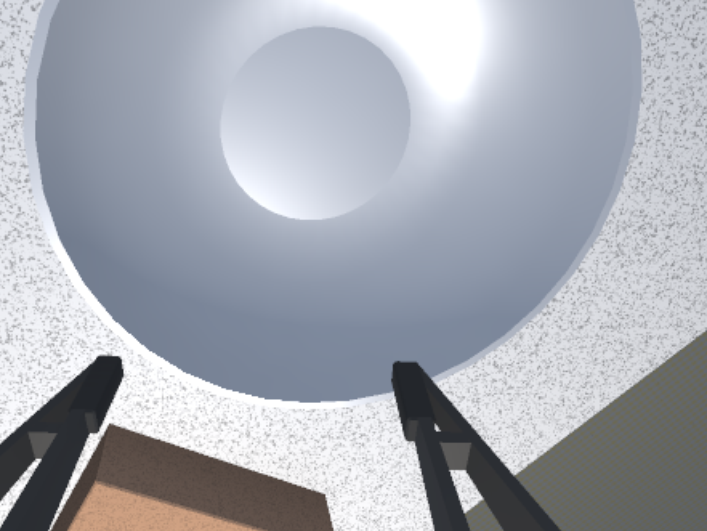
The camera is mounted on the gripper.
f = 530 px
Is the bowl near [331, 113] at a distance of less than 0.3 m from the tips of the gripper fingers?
yes
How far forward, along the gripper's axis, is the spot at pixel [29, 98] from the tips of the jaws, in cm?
approximately 3.1 cm
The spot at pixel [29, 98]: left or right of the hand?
left
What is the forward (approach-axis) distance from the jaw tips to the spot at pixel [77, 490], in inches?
approximately 2.5 in
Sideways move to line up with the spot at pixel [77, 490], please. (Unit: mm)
92 mm left
